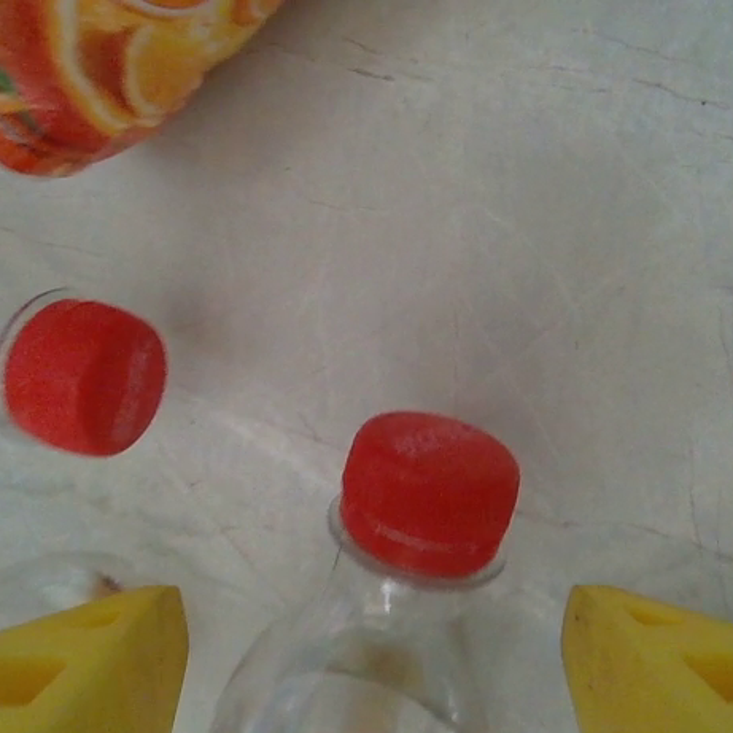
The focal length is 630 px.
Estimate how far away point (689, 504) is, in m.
0.128
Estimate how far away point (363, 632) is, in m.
0.149
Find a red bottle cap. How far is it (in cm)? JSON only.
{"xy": [430, 484], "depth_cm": 9.9}
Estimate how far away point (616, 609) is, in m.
0.079
